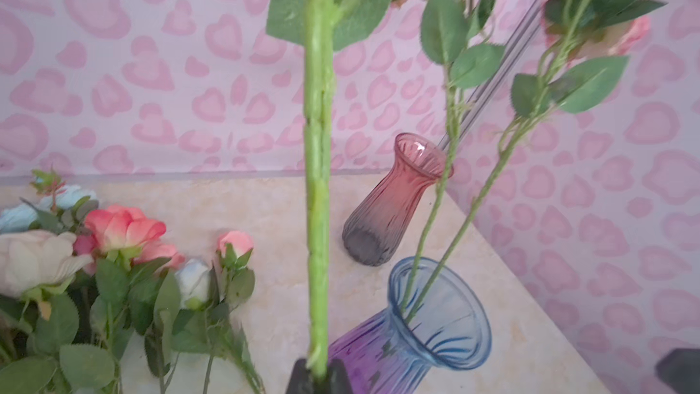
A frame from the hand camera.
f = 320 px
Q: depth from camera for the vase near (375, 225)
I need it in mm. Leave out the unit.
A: 549
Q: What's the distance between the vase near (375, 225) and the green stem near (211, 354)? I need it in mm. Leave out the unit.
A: 305
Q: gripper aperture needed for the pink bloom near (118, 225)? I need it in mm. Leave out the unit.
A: 49
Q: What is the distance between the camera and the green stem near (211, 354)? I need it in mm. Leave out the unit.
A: 397
